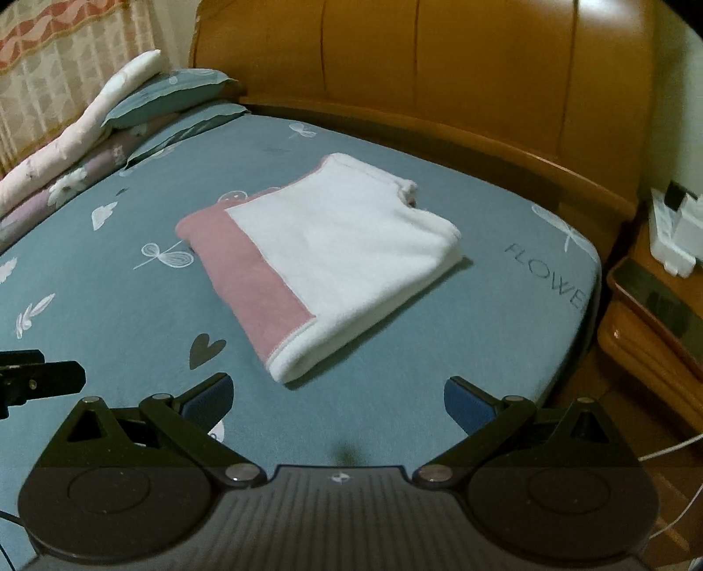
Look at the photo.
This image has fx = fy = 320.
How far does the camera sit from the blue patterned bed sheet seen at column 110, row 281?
About 41.7 cm.
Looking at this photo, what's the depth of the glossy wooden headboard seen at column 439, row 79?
About 39.6 cm.
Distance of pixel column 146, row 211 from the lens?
About 55.6 cm.
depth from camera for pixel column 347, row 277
About 28.3 cm.
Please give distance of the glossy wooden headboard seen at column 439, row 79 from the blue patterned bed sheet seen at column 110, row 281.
About 59.5 cm.
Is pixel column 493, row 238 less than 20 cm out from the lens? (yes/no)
No.
